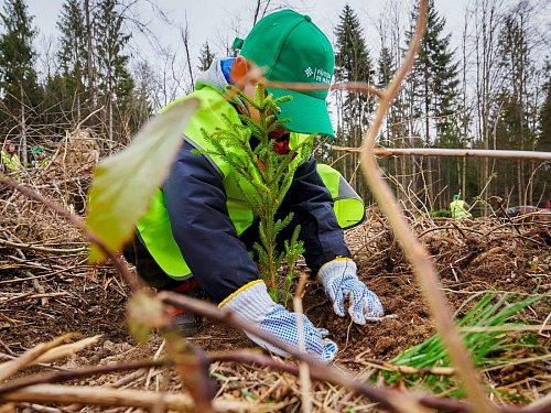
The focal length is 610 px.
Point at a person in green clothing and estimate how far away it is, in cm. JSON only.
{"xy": [219, 208], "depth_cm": 117.6}
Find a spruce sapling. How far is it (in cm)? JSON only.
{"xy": [265, 184], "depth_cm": 114.6}
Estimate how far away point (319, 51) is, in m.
1.25
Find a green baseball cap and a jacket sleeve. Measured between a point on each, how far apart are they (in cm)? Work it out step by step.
Green baseball cap: at (294, 65), depth ≈ 123.2 cm
Jacket sleeve: at (205, 226), depth ≈ 112.3 cm
Offset in the image plane ≈ 36.2 cm
Depth offset = 123.2 − 112.3 = 10.9 cm
Straight-line distance = √(offset in the image plane² + depth offset²) = √(36.2² + 10.9²) = 37.8 cm
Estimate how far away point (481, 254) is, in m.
1.31
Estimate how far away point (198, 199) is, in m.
1.14
